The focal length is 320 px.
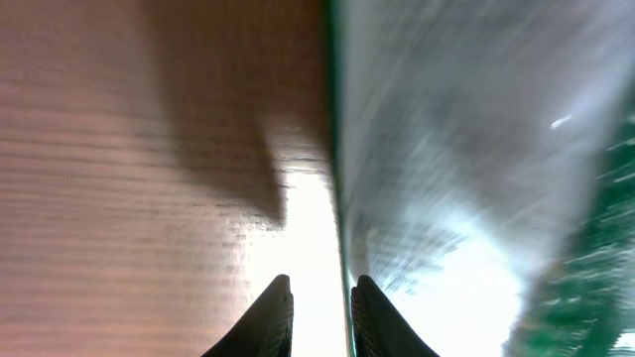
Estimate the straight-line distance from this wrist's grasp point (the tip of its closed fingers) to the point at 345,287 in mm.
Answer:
34

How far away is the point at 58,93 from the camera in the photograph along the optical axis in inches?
3.30

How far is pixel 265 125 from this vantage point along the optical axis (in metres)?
0.094

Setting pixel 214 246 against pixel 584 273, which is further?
pixel 584 273

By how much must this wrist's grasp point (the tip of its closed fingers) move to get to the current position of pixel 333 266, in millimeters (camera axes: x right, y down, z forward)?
(6, -1, 26)

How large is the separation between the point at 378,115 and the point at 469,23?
0.035 meters

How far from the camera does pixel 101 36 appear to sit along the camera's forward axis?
0.079 metres

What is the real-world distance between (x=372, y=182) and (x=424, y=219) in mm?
26

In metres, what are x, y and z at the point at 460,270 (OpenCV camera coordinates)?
(0.056, 0.037, 0.129)

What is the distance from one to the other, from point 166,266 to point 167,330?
34 mm

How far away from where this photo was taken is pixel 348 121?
0.097 metres

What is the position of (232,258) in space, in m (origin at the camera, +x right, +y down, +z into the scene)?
(-0.031, 0.028, 0.115)

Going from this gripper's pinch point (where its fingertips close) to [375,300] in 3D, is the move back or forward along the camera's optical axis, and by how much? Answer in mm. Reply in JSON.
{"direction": "back", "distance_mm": 21}

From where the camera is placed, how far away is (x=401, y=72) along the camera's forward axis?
9.2cm

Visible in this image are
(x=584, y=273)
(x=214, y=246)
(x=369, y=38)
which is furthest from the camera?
(x=584, y=273)

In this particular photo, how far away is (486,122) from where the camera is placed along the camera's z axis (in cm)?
10.1

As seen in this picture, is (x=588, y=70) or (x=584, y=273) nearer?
(x=588, y=70)

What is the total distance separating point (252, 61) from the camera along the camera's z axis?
0.282ft

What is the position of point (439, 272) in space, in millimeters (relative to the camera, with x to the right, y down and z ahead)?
(47, 37, 128)

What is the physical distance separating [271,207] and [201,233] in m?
0.025

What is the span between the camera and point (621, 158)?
11.3 cm

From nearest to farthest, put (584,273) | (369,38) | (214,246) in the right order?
(369,38) < (214,246) < (584,273)

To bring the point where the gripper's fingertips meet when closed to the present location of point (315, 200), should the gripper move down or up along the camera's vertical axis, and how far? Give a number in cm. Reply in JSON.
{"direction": "up", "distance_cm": 2.6}

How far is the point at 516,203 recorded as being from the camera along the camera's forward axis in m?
0.117

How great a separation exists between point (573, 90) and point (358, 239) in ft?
0.275

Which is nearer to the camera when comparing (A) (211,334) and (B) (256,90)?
(B) (256,90)
